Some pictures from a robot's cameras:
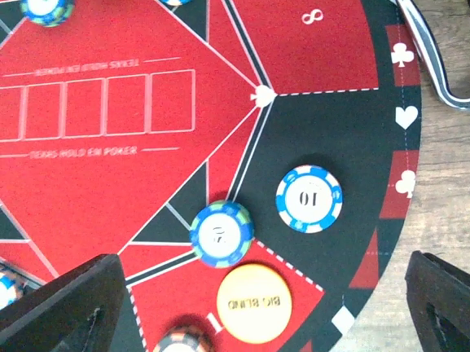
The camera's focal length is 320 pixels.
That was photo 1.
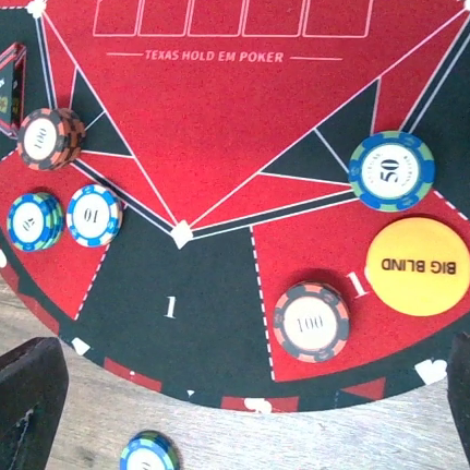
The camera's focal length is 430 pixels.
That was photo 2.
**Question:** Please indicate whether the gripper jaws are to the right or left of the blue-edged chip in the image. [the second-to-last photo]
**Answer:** left

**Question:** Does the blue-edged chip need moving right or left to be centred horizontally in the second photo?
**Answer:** left

